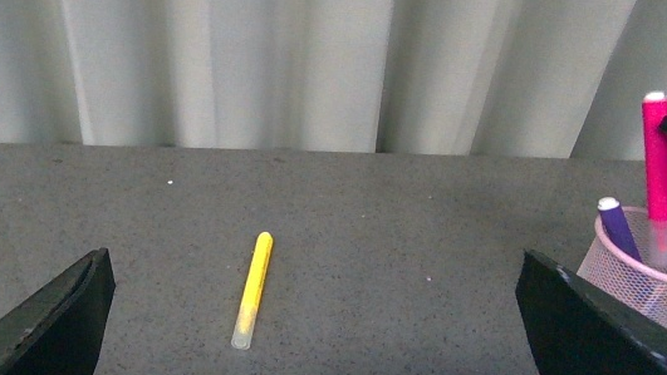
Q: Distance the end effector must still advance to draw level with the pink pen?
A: 239 millimetres
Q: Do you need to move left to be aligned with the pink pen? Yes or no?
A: no
